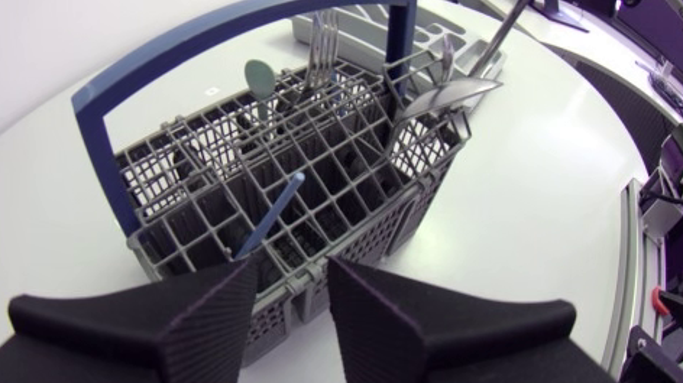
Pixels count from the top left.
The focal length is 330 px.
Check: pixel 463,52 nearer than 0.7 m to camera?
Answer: yes
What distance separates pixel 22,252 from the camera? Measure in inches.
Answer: 9 in
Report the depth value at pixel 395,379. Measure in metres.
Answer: 0.05 m
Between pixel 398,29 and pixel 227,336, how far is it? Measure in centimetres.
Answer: 22 cm
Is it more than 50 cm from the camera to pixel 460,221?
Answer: no
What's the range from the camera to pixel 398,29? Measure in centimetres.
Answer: 21 cm
